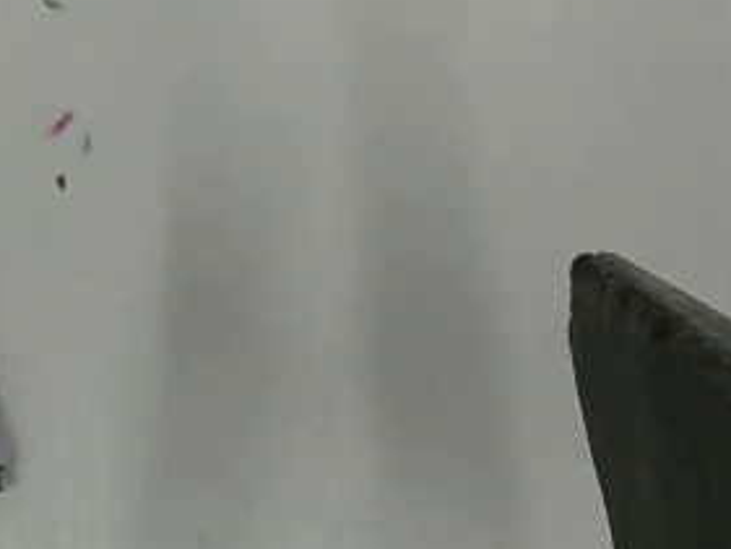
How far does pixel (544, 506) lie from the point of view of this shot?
24.0 centimeters
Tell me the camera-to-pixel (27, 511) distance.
22.6 centimeters
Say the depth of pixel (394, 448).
23.8 centimeters
